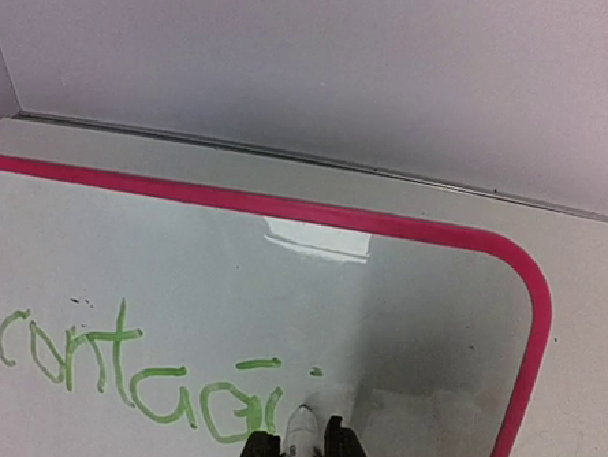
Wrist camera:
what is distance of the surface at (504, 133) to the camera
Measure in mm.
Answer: 503 millimeters.
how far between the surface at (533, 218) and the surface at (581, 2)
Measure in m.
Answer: 0.241 meters.
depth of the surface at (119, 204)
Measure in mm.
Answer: 147 millimeters.
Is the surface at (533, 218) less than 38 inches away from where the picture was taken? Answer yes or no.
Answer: Yes.
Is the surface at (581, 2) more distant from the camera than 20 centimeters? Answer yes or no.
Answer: Yes.
